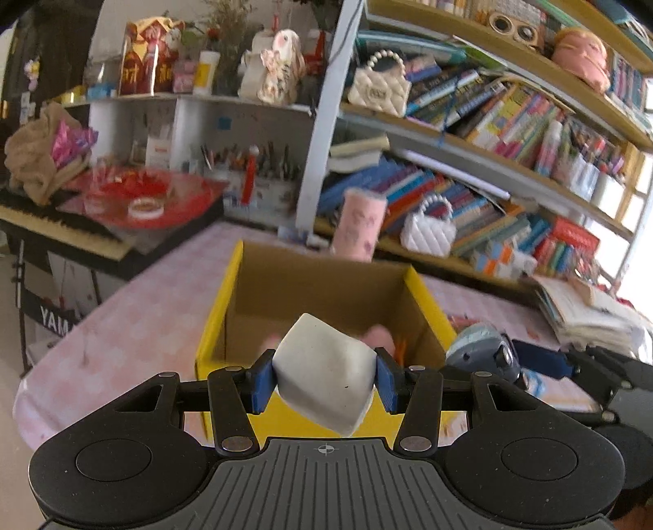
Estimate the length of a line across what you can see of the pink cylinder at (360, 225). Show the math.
Physical size ≈ 7.7 cm
Opposite edges: (340, 220), (379, 230)
Size in pixels = √((379 − 340)² + (230 − 220)²) = 40 px
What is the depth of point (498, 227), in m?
0.696
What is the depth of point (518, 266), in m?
0.684
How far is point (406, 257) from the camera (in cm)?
71.1
